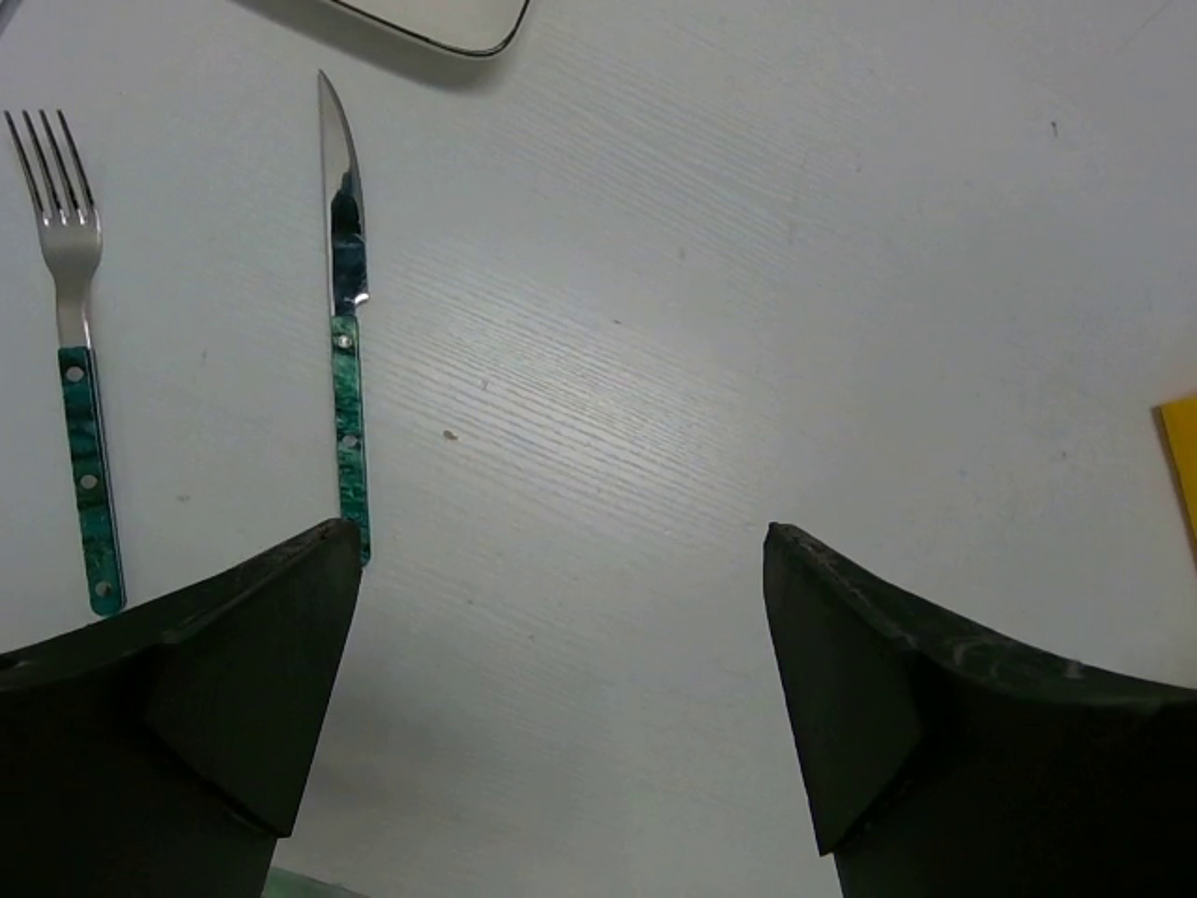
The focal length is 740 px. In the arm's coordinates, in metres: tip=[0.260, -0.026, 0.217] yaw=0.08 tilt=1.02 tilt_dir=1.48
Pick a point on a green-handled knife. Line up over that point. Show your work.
Green-handled knife: at (346, 318)
Going straight down, the gripper lands at: (462, 539)
Gap right in the image ≈ -0.057 m
Gap up in the image ≈ 0.102 m
Image right, in the arm's axes = (cos(yaw), sin(yaw)) = (cos(0.08), sin(0.08)) = (0.997, 0.080)
Image up, in the arm's axes = (-sin(yaw), cos(yaw)) = (-0.080, 0.997)
Move = gap right * image right + gap up * image up = -0.057 * (0.997, 0.080) + 0.102 * (-0.080, 0.997) = (-0.065, 0.097) m
New position = tip + move = (0.260, -0.026) + (-0.065, 0.097) = (0.195, 0.071) m
Distance to move = sqrt((-0.065)^2 + 0.097^2) = 0.117 m
Already lined up (within 0.02 m)? 0.117 >= 0.02, so no
